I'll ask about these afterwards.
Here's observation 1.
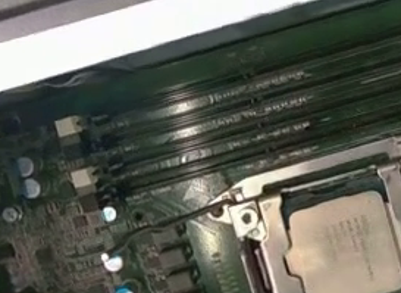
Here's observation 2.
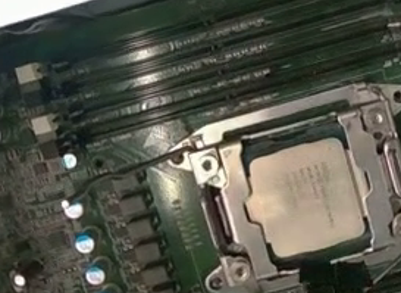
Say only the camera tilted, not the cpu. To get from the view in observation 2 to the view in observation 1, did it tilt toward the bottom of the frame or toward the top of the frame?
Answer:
toward the top of the frame
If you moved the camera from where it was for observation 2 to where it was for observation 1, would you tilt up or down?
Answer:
up
